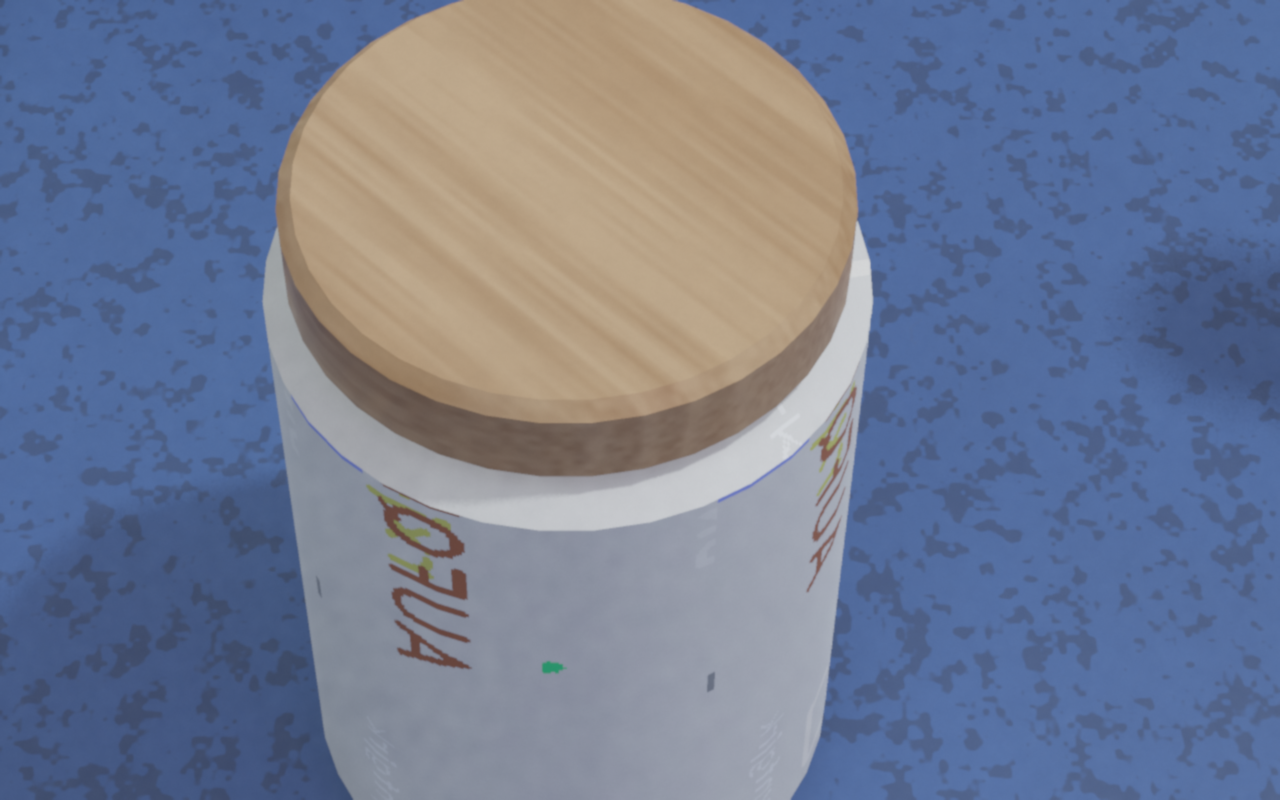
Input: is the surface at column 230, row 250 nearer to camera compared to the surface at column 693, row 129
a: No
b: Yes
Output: a
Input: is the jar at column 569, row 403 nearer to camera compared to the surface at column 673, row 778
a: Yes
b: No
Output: a
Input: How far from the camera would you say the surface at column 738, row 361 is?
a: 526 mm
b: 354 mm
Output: b
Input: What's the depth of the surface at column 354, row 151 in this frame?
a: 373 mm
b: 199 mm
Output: a
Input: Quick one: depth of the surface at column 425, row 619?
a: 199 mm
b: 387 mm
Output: b
